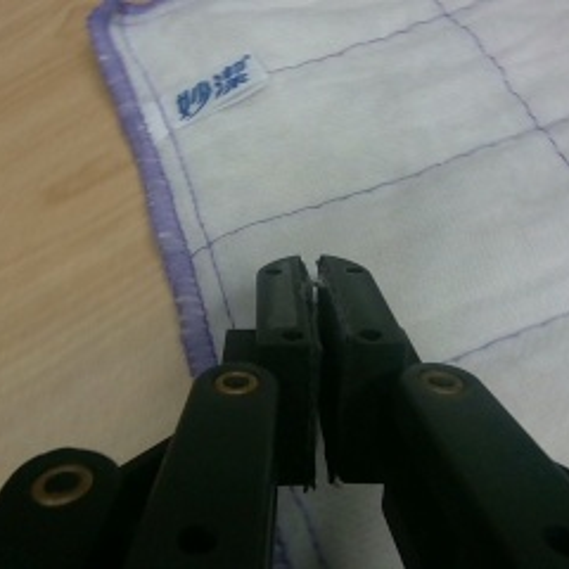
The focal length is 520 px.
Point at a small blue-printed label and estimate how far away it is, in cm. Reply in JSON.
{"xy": [221, 88], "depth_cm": 14.6}
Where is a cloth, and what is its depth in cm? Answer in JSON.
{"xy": [503, 148], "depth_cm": 12.9}
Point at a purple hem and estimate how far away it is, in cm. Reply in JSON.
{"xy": [195, 335], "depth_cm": 11.6}
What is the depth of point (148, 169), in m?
0.14
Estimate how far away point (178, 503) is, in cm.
5.1
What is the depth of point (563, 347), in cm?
10.7
